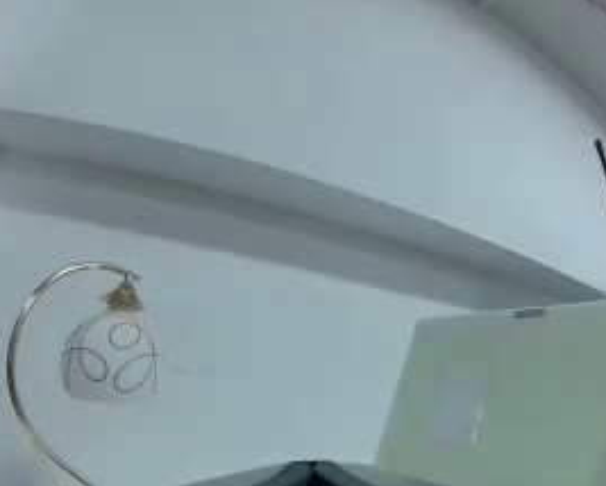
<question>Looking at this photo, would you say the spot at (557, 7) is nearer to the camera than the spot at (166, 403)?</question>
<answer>no</answer>
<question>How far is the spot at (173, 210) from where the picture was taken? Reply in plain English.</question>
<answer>The estimated depth of the spot at (173, 210) from the camera is 80.3 centimeters.</answer>
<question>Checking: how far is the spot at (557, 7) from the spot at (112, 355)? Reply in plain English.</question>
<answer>In the real scene, the spot at (557, 7) and the spot at (112, 355) are separated by 261.7 centimeters, point to point.</answer>
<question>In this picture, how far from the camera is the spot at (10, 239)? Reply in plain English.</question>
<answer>From the viewpoint of this photo, the spot at (10, 239) is 64.4 centimeters away.</answer>
